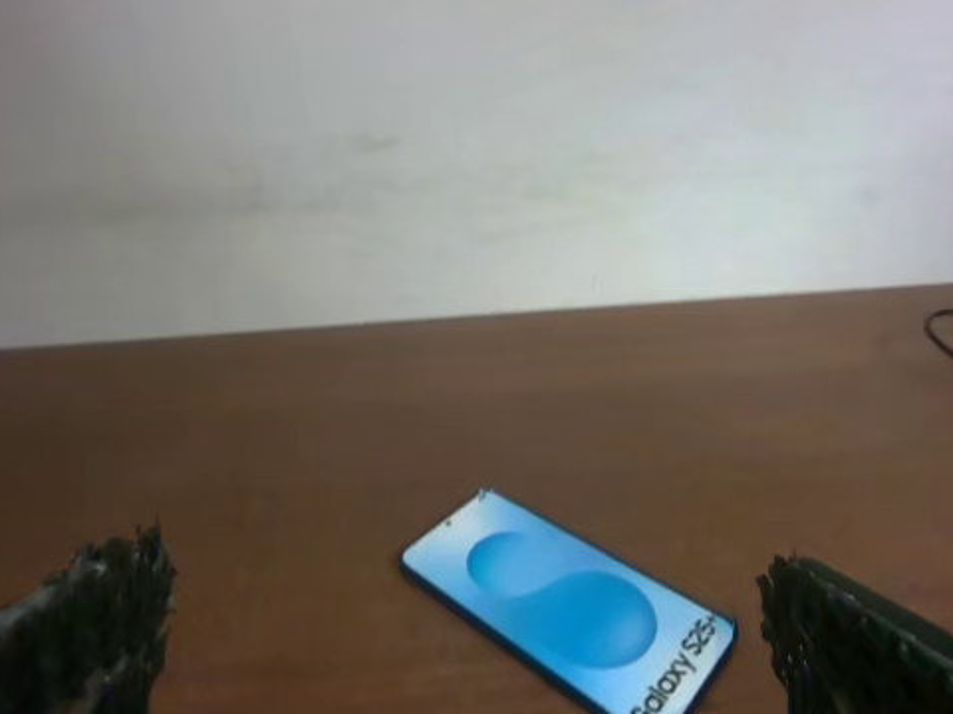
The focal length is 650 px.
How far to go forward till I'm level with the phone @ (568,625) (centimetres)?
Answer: Around 14.4 cm forward.
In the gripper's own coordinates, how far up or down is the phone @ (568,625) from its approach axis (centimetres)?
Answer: It's 17.2 cm down in the gripper's frame.
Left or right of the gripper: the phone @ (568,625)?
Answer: Pretty sure it's right.
